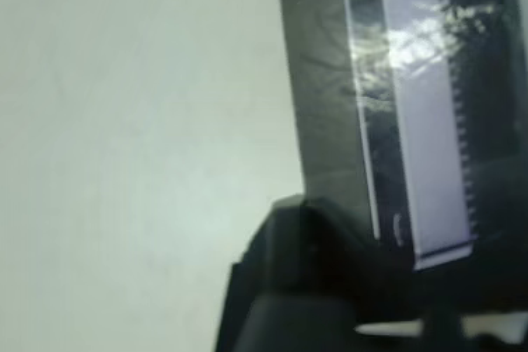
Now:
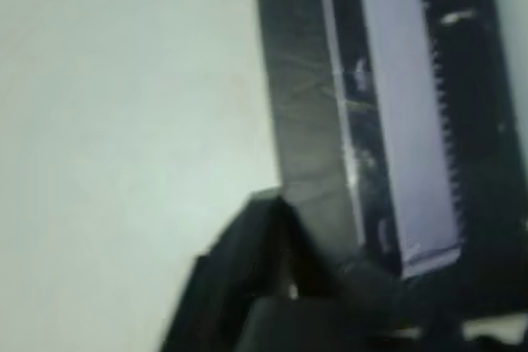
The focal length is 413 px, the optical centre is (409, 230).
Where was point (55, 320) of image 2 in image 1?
[91, 217]
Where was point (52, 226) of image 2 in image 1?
[110, 135]
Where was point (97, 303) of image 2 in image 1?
[134, 207]
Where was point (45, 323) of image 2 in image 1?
[81, 219]
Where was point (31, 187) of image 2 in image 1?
[99, 100]
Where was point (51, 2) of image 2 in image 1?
out of view
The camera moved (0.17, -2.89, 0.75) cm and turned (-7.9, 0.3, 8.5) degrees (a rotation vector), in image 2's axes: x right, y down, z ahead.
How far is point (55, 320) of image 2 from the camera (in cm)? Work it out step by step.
Same point in image 1: (91, 217)
Lens distortion: small
With the camera's turn undone = (91, 217) rotated by (7.9, -0.3, -8.5) degrees = (83, 208)
Disparity in y = 208 - 320 = -112 px
Pixels from centre = 208 - 230 = -22 px
Depth = (focal length * move down - pixels from centre * move ahead) / disparity = (413 * (-2.89) - (-22) * 0.75) / (-112) = (-1193.57 - (-16.5)) / (-112) = -1177.07 / (-112) = 10.5 cm
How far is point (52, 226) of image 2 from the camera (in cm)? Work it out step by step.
Same point in image 1: (110, 135)
Lens distortion: small
With the camera's turn undone = (110, 135) rotated by (7.9, -0.3, -8.5) degrees = (81, 121)
Disparity in y = 121 - 226 = -105 px
Pixels from centre = 121 - 230 = -109 px
Depth = (focal length * move down - pixels from centre * move ahead) / disparity = (413 * (-2.89) - (-109) * 0.75) / (-105) = (-1193.57 - (-81.75)) / (-105) = -1111.82 / (-105) = 10.6 cm
